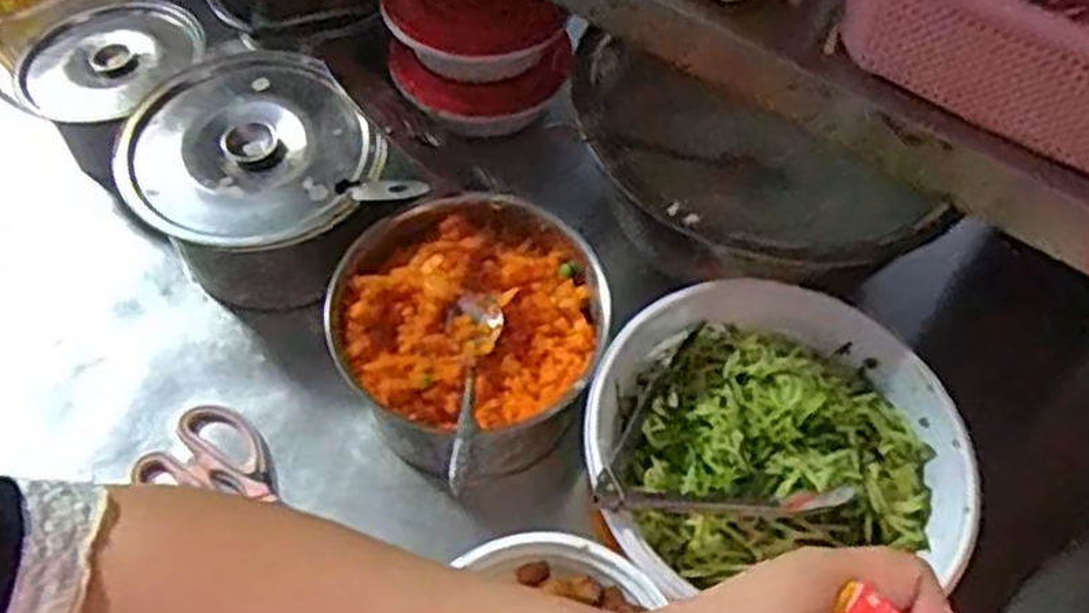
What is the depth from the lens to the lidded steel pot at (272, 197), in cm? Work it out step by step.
Edges: (141, 101), (325, 292)
Actual span across the line of sight ≈ 21.4 cm
Span in pixels = √((325 - 141)² + (292 - 101)²) = 265 px
Focal length ≈ 930 px
Distance from the camera = focal length · actual span / span in pixels = 930 · 21.4 / 265 = 75.1 cm
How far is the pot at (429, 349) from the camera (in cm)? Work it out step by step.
Edges: (457, 195), (457, 491)
Actual span across the line of sight ≈ 21.7 cm
Span in pixels = 491 - 195 = 296 px
Distance from the camera = focal length · actual span / span in pixels = 930 · 21.7 / 296 = 68.2 cm
